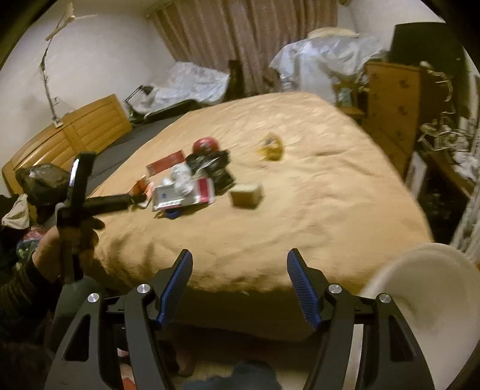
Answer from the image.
<question>Suppose the yellow wrapper at [271, 148] is pushed on its left side, camera view. Does it slide toward the red flat packet at [165, 163]?</question>
<answer>no</answer>
<question>Because of the red flat packet at [165, 163], which side of the frame is the safe lane, left or right?</question>
<answer>right</answer>
